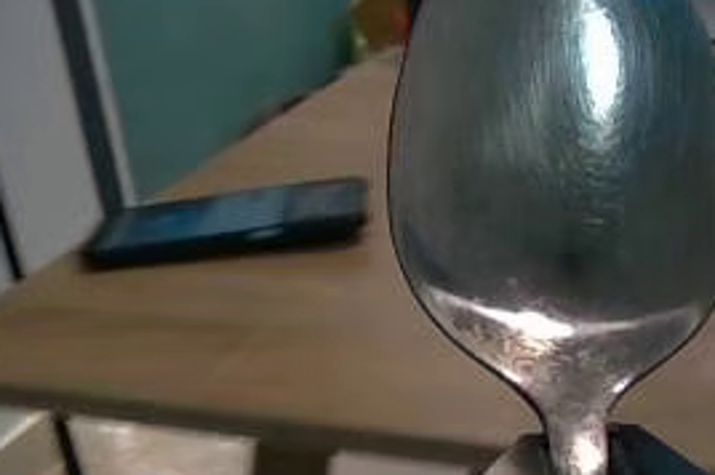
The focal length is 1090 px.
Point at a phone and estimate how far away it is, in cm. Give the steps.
Pixel: (321, 212)
Endpoints: (87, 243), (365, 206)
Size in pixels = √((365 − 87)² + (243 − 206)²) = 280 px
Real size ≈ 14.4 cm
Depth = focal length × real size ÷ size in pixels = 1090 × 14.4 ÷ 280 = 56.1 cm
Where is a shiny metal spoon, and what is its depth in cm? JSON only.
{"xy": [564, 150], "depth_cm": 12.2}
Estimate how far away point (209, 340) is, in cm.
46.1
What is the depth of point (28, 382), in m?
0.44
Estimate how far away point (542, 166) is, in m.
0.12
